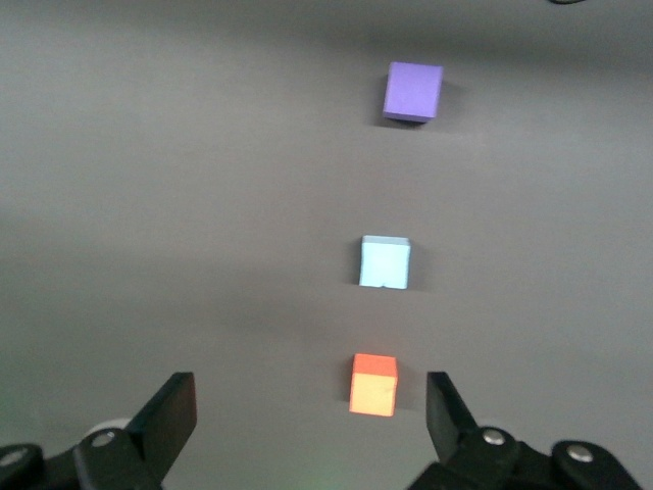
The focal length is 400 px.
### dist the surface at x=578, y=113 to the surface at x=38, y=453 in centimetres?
63.0

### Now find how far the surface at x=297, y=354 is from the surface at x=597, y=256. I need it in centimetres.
46.5

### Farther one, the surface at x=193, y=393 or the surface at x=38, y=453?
surface at x=193, y=393

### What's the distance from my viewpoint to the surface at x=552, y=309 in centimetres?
57.5

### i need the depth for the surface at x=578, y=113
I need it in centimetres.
52.3

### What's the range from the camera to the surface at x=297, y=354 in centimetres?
63.2

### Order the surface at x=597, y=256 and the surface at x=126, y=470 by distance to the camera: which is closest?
surface at x=126, y=470

